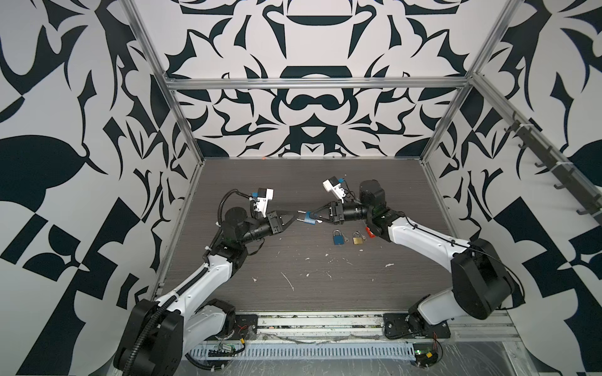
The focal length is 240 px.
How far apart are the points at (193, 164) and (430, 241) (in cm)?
116.2
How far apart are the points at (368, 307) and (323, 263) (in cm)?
20.9
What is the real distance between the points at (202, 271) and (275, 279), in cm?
37.9
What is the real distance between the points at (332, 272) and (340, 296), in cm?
8.2
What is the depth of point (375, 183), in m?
0.669
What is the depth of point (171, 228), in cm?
103.7
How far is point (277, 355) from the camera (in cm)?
71.4
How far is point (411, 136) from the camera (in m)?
1.197
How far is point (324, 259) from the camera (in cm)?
90.4
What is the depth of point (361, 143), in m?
1.228
